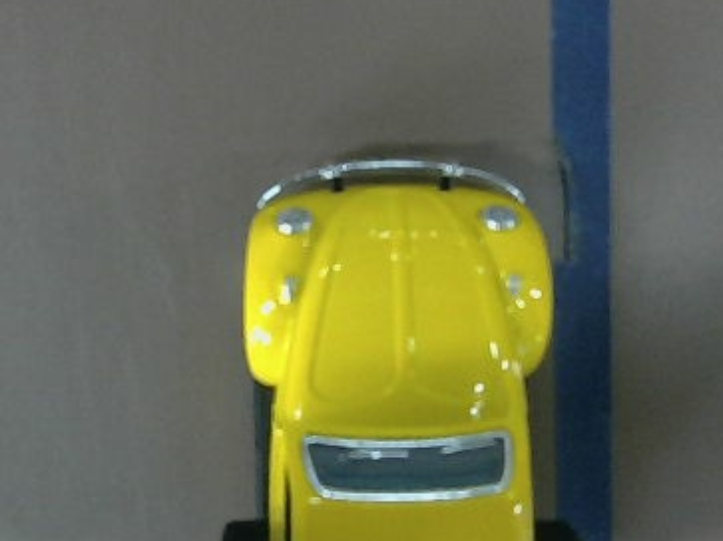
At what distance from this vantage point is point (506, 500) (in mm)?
127

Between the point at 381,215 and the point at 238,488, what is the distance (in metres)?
0.062

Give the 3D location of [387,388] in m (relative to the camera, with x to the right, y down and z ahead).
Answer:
(0.004, 0.016, 0.128)

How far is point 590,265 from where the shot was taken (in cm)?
16.4

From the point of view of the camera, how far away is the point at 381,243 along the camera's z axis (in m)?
0.134

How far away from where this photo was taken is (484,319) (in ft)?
0.430

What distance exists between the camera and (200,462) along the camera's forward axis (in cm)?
16.5

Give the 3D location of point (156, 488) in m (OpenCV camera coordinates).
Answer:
(-0.037, 0.039, 0.166)

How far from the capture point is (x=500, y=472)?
128 millimetres

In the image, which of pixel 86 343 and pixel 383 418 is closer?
pixel 383 418

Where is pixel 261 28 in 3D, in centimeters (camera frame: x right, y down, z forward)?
(-1.7, -4.1, 15.4)

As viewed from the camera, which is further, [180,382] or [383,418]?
[180,382]

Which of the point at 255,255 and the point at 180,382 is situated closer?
the point at 255,255

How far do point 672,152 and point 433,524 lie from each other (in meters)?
0.079

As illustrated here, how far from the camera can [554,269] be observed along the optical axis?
0.164 metres

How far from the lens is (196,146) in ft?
0.512

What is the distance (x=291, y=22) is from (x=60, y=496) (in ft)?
0.305

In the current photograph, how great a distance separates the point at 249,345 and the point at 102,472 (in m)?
0.047

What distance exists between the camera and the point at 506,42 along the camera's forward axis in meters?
0.157
